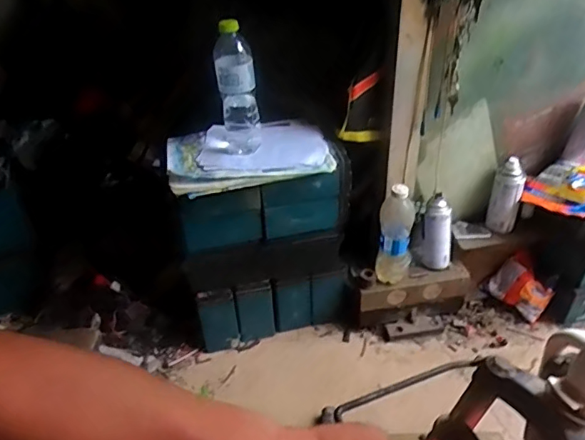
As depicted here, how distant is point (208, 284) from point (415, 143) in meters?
0.490

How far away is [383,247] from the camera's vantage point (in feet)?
3.441

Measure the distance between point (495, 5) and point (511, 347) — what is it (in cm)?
68.7

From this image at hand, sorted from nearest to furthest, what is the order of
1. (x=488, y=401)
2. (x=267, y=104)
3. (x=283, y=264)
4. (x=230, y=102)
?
(x=488, y=401), (x=230, y=102), (x=283, y=264), (x=267, y=104)

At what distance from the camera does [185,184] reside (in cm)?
84.8

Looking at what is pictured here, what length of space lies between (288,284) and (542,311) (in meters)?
0.565

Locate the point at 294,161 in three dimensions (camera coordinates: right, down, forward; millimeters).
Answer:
(3, -105, 923)

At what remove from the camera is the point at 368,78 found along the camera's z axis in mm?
934

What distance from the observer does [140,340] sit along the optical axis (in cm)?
108.1

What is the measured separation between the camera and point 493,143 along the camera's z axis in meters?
1.064

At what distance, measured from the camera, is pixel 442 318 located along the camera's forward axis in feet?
3.755

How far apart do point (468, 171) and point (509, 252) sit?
23.4 cm

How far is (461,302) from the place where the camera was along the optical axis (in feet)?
3.737

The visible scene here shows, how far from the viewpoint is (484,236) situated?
1.134 m

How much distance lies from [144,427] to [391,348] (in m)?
0.827

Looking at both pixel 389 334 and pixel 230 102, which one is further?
pixel 389 334

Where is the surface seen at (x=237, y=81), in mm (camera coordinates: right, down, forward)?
(-93, -233, 866)

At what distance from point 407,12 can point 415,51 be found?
0.241 ft

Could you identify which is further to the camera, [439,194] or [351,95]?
[439,194]

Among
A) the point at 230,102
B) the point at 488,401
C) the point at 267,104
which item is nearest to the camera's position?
the point at 488,401

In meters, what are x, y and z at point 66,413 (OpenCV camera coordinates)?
(-0.144, 0.123, 0.327)

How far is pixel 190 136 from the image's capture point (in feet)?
3.284
